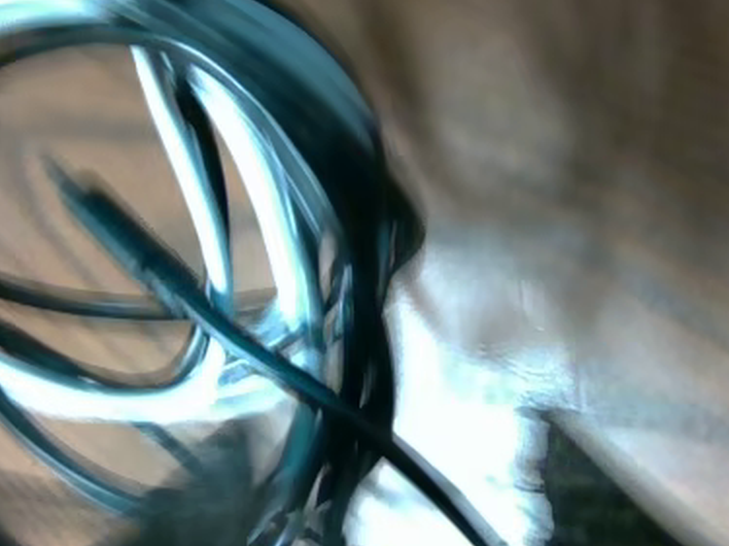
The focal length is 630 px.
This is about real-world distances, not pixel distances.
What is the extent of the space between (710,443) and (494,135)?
0.09 metres

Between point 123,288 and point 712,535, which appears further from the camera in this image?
point 123,288

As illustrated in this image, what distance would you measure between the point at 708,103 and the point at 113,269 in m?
0.19

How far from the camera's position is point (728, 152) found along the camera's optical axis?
0.430 ft

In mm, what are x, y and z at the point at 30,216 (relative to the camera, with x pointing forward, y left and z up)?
(243, 128, 22)

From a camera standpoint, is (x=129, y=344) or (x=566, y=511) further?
(x=129, y=344)

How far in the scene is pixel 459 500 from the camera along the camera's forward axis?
0.17 m

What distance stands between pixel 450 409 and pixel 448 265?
0.04 m

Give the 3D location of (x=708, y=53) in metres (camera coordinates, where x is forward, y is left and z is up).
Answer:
(0.130, -0.073, 0.047)

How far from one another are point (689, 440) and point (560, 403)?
0.03 m

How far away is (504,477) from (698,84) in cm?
10.6

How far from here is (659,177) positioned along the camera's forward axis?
0.14 metres

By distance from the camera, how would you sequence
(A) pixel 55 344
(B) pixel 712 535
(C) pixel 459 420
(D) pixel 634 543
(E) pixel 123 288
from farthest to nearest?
(A) pixel 55 344 > (E) pixel 123 288 > (C) pixel 459 420 > (B) pixel 712 535 > (D) pixel 634 543

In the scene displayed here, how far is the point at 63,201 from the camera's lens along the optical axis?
233 mm

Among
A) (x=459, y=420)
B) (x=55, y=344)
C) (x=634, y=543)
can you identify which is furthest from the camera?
(x=55, y=344)

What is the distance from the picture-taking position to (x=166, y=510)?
6.9 cm

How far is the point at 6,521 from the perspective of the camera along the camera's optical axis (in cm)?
28.0

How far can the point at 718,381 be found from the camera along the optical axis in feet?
0.45

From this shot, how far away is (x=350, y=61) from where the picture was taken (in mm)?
170

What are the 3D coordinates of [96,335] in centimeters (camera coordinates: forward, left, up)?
(23.3, 9.8, -2.3)

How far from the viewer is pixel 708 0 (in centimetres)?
12.9

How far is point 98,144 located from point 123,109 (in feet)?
0.06

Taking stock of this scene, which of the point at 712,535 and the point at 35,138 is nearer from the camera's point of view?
the point at 712,535
